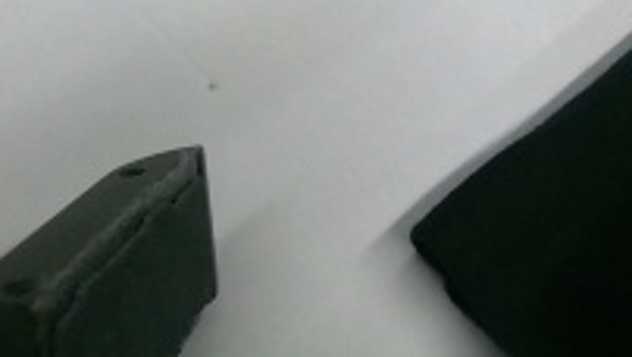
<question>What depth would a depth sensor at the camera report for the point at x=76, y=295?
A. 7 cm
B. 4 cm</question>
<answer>A</answer>
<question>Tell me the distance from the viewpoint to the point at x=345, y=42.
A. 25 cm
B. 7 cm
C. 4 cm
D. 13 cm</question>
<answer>D</answer>
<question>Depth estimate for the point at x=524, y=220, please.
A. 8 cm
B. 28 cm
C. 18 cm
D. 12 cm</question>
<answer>D</answer>
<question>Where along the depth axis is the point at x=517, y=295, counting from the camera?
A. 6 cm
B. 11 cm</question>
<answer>B</answer>
